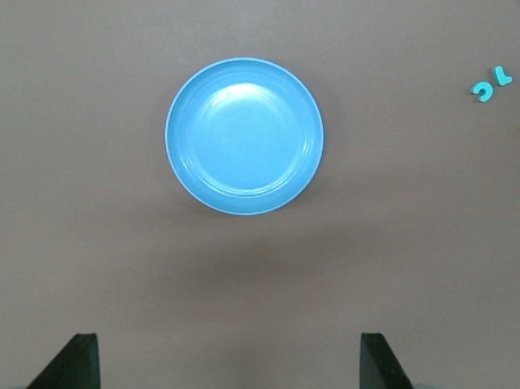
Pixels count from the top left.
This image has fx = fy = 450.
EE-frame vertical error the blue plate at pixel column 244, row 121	Up: 0.09 m
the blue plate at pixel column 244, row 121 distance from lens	0.57 m
